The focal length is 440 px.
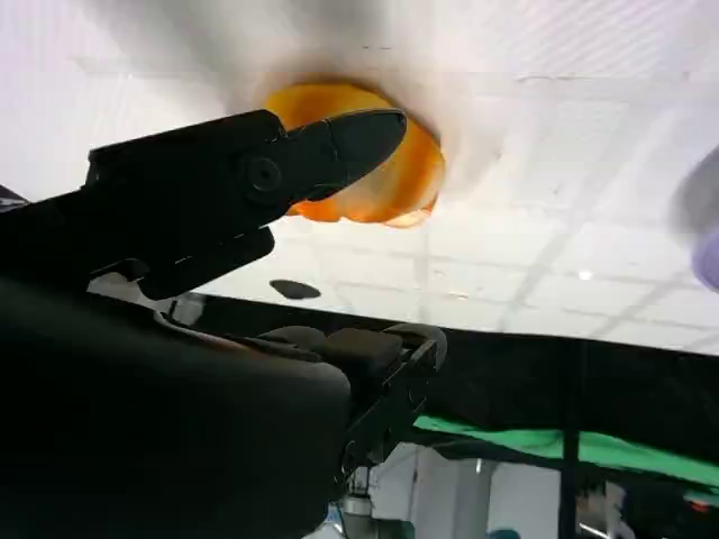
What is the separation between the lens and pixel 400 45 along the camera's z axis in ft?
0.544

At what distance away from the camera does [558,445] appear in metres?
0.746

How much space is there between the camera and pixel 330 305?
19.65 inches

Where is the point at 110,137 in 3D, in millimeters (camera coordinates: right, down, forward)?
(-150, -82, 262)

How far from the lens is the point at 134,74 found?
8.20 inches

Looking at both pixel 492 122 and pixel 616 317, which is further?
pixel 616 317

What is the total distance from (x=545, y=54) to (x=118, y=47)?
0.589 ft

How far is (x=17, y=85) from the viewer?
0.235 metres

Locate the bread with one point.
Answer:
(382, 185)

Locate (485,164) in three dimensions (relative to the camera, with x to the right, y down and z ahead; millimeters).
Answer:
(62, -54, 216)

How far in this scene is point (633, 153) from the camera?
7.38 inches

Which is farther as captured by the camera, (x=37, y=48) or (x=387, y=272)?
(x=387, y=272)

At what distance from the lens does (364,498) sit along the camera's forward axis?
3.389 ft

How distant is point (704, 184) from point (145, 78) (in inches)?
10.34

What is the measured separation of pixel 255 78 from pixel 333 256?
7.18 inches

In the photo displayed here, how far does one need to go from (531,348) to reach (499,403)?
110mm

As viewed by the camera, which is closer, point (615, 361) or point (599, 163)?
point (599, 163)

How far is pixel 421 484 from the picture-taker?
1411 millimetres
